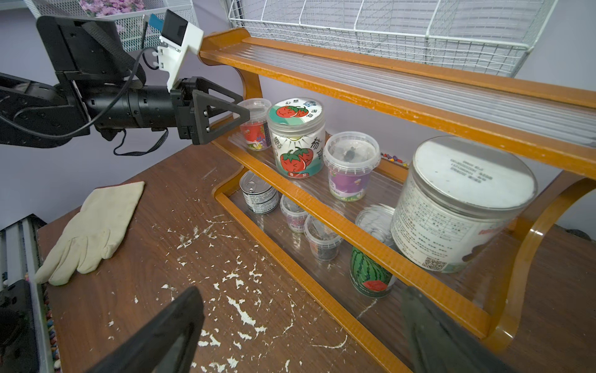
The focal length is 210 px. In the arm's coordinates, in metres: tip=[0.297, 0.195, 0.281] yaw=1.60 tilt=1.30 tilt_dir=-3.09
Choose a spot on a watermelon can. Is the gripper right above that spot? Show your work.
Watermelon can: at (373, 280)
Where the gripper would land: below the image
Offset right in the image ≈ 0.089 m
Offset up in the image ≈ 0.092 m
Image right, in the arm's axes = (cos(yaw), sin(yaw)) = (cos(1.60), sin(1.60)) = (-0.029, 1.000)
Image up, in the arm's axes = (-sin(yaw), cos(yaw)) = (-1.000, -0.029)
Move = offset right × image right + offset up × image up = 0.089 × (-0.029, 1.000) + 0.092 × (-1.000, -0.029) = (-0.095, 0.086) m
New position = tip + move = (0.297, 0.195) + (-0.095, 0.086) = (0.202, 0.281) m
Distance to move = √((-0.095)² + 0.086²) = 0.128 m
Lined up (within 0.02 m)? 0.128 ≥ 0.02, so no
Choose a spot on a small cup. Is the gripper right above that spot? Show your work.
Small cup: at (323, 238)
Where the gripper would land: below the image
Offset right in the image ≈ 0.025 m
Offset up in the image ≈ 0.155 m
Image right, in the arm's axes = (cos(yaw), sin(yaw)) = (cos(1.60), sin(1.60)) = (-0.029, 1.000)
Image up, in the arm's axes = (-sin(yaw), cos(yaw)) = (-1.000, -0.029)
Move = offset right × image right + offset up × image up = 0.025 × (-0.029, 1.000) + 0.155 × (-1.000, -0.029) = (-0.156, 0.021) m
New position = tip + move = (0.297, 0.195) + (-0.156, 0.021) = (0.141, 0.216) m
Distance to move = √((-0.156)² + 0.021²) = 0.157 m
Lined up (within 0.02 m)? 0.157 ≥ 0.02, so no
